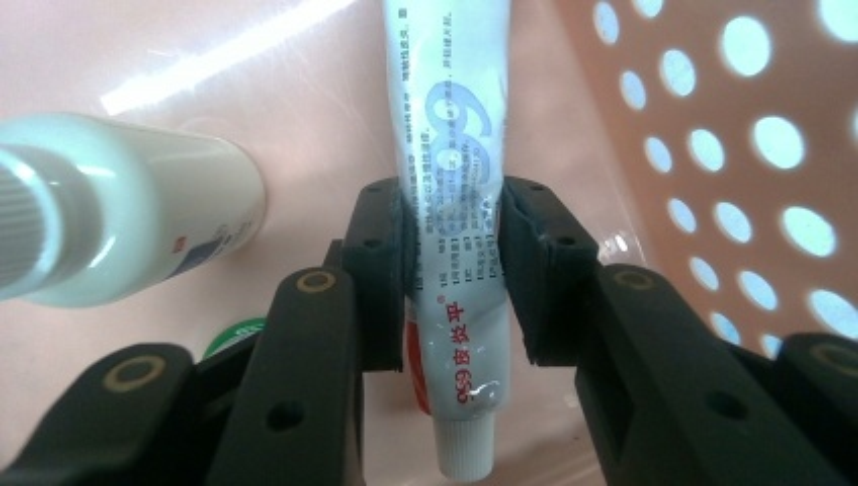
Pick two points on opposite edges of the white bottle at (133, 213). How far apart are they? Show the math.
Real size ≈ 2.7 cm
Edges: (133, 126), (133, 292)
Size in pixels = 292 - 126 = 166 px
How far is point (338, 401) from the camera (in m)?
0.05
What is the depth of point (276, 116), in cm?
11.3
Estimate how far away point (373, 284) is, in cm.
7.9
